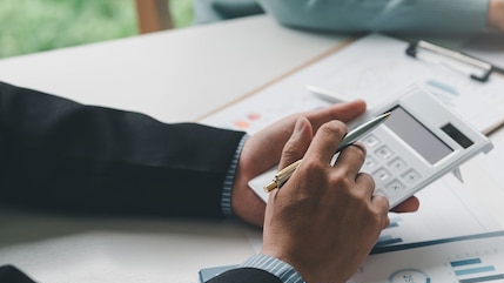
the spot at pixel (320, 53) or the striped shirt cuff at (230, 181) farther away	The spot at pixel (320, 53)
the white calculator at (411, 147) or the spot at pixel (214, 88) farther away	The spot at pixel (214, 88)
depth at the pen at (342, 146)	110 cm
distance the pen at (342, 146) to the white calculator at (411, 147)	6 cm
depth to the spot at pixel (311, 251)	105 cm
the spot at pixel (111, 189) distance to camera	115 cm
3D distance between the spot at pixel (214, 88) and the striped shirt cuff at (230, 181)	19 cm
